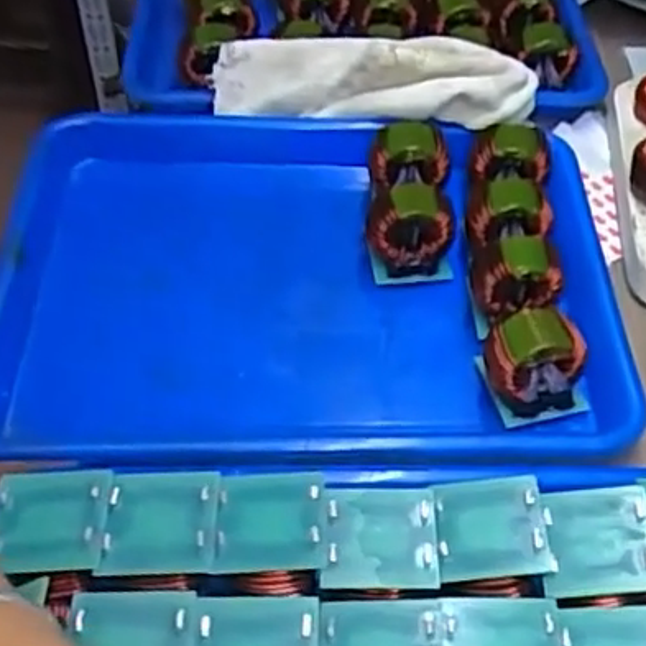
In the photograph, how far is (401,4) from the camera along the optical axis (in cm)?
68.2

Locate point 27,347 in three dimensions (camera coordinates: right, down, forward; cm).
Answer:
(-15.6, 1.3, 50.2)

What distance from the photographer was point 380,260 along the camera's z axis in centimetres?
54.1

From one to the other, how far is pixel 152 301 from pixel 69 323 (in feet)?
0.155

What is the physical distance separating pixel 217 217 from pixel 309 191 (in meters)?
0.061

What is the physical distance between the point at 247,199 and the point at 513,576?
1.020 feet

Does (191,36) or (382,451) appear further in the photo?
(191,36)

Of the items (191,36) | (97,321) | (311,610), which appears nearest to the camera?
(311,610)

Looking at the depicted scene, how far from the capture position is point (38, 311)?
0.523 metres

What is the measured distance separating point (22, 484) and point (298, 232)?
24.6 centimetres

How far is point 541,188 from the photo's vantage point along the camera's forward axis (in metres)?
0.552

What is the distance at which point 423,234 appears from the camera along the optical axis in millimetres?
530

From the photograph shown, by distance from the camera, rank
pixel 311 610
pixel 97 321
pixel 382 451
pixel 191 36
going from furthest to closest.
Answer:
pixel 191 36 → pixel 97 321 → pixel 382 451 → pixel 311 610

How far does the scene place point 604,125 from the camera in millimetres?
651

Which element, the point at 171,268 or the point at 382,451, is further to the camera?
the point at 171,268

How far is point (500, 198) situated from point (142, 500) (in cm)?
26.7

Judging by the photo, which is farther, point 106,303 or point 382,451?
point 106,303

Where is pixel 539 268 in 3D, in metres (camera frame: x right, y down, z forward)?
(0.114, -0.029, 0.489)

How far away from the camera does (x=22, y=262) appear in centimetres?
53.9

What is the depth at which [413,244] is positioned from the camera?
0.537 meters

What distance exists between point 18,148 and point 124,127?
60.58 inches

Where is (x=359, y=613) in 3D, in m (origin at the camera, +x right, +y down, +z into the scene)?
(0.014, 0.113, 0.367)

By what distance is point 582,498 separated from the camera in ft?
1.301
